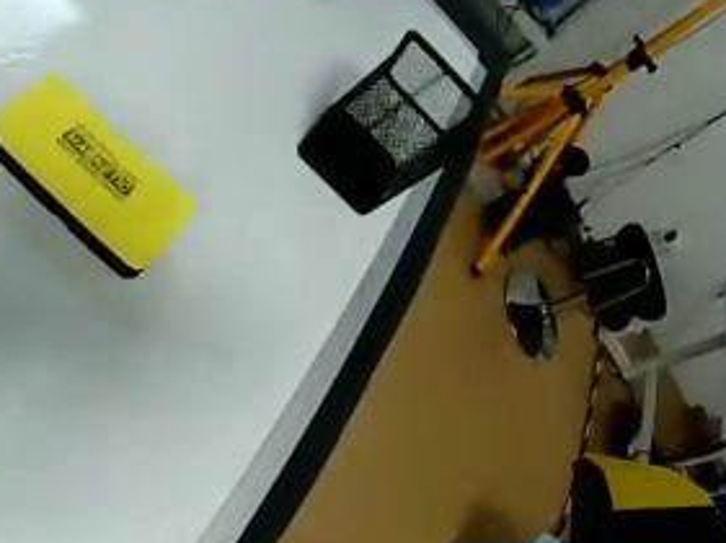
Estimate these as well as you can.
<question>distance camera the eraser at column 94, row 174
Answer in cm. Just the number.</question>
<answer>23.6</answer>
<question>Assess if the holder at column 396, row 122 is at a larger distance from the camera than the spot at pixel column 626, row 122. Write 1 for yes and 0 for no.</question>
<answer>0</answer>
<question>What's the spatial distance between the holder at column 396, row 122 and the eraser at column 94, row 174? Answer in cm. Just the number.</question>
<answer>19.2</answer>
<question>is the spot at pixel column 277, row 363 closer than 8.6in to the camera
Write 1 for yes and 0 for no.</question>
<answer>0</answer>
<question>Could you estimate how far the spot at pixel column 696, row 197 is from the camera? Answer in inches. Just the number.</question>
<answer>91.9</answer>
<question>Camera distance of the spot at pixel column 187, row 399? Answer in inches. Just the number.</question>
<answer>10.2</answer>
